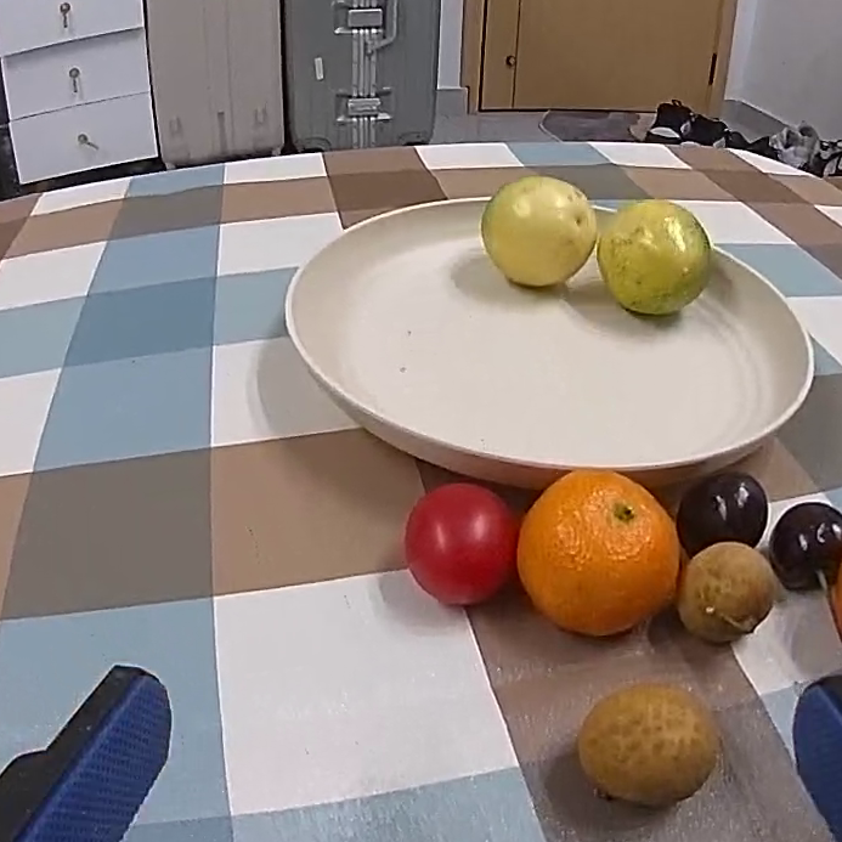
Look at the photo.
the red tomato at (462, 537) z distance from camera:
22.1 centimetres
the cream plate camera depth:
33.0 centimetres
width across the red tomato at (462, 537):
3.4 centimetres
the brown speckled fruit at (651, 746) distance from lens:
16.8 centimetres
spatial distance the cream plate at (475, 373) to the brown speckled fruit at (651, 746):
19.9 centimetres
